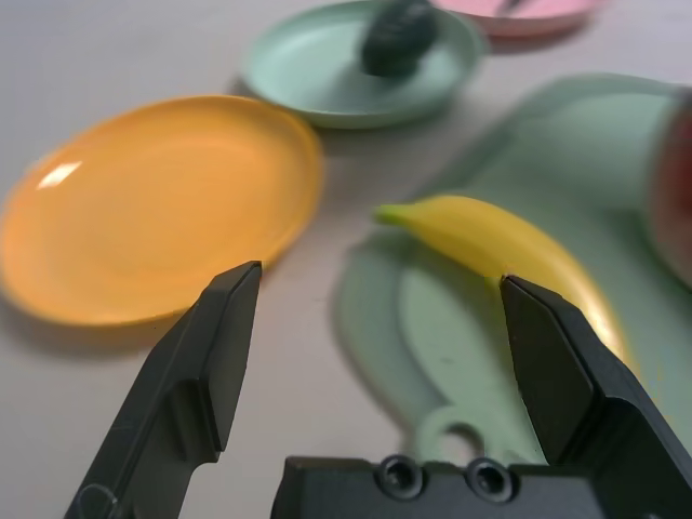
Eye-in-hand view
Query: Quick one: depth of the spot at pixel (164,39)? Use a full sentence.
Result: The distance from the camera to the spot at pixel (164,39) is 43.4cm.
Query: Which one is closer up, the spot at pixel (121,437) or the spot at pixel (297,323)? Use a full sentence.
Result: Comparing the spot at pixel (121,437) and the spot at pixel (297,323), the smaller distance from the camera belongs to the spot at pixel (121,437).
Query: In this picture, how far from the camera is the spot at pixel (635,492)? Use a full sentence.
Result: The spot at pixel (635,492) has a depth from the camera of 7.4cm.
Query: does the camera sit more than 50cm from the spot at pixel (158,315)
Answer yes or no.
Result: no
